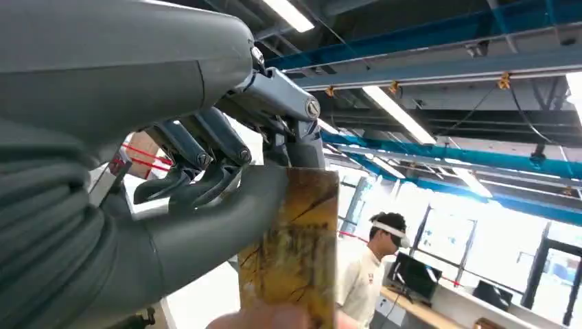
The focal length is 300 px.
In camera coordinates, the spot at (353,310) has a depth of 6 feet.
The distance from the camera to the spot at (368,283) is 6 feet.
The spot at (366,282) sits 6 feet from the camera.
